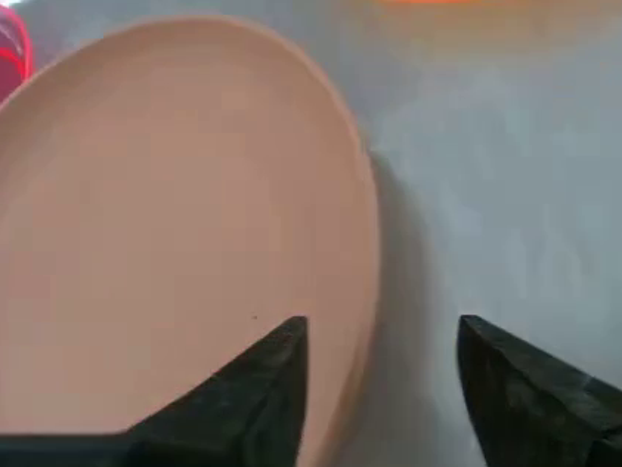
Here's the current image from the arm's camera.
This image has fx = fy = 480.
Is the gripper lined up with the beige plate seen at (148, 220) to within 4.3 centimetres?
No.
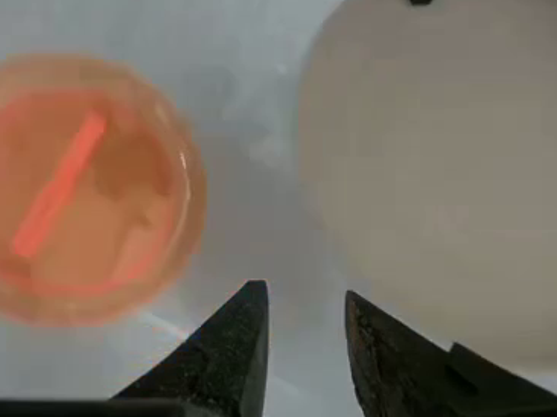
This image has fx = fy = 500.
Is the gripper lined up with the beige plate seen at (518, 152) to within 5 centimetres?
No.
